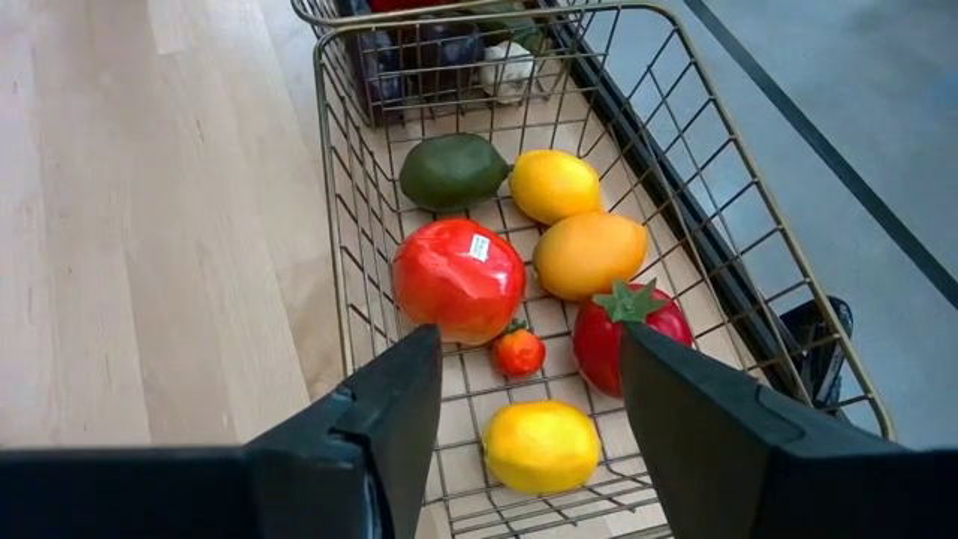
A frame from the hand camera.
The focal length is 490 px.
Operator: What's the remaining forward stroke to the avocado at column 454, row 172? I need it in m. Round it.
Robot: Around 0.24 metres forward.
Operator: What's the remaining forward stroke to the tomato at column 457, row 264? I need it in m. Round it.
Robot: Around 0.17 metres forward.
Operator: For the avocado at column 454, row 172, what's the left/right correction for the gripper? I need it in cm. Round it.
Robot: My estimate is 3 centimetres left.
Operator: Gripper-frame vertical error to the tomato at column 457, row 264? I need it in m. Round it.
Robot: You'd move 0.04 metres down.
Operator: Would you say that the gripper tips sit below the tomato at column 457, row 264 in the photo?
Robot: Yes.
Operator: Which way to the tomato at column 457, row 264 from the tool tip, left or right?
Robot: Left for the tomato at column 457, row 264.
